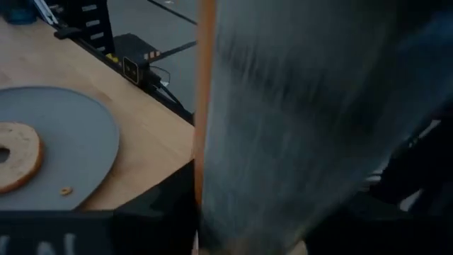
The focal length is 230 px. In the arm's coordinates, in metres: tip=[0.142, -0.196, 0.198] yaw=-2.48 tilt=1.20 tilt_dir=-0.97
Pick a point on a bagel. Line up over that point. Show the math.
Bagel: at (19, 138)
Where the gripper would land: below the picture
Offset right in the picture ≈ -0.273 m
Offset up in the picture ≈ 0.154 m
Picture right, in the arm's axes = (cos(yaw), sin(yaw)) = (cos(-2.48), sin(-2.48)) = (-0.789, -0.614)
Picture up, in the arm's axes = (-sin(yaw), cos(yaw)) = (0.614, -0.789)
Move = offset right × picture right + offset up × picture up = -0.273 × (-0.789, -0.614) + 0.154 × (0.614, -0.789) = (0.310, 0.046) m
Target = tip + move = (0.142, -0.196) + (0.310, 0.046) = (0.452, -0.150) m
Distance to move = √(0.310² + 0.046²) = 0.313 m
Lined up already (within 0.02 m)? 0.313 ≥ 0.02, so no
